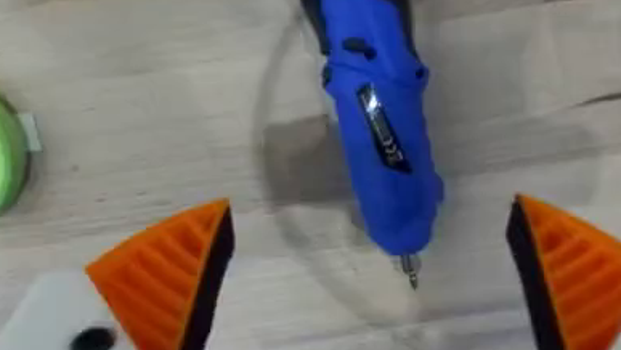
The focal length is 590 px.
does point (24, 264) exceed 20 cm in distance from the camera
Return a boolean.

True

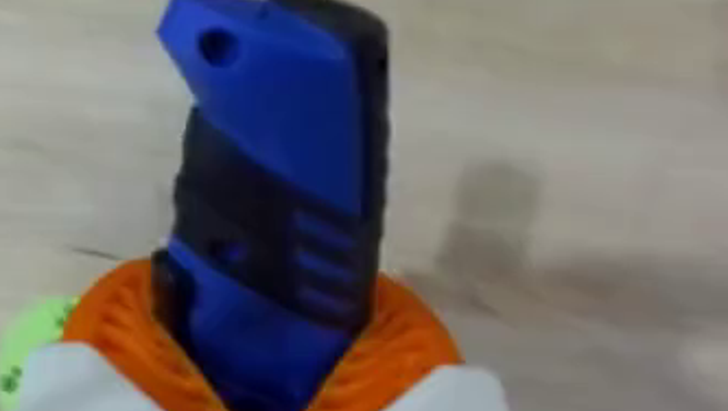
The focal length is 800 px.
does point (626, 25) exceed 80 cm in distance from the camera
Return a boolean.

False

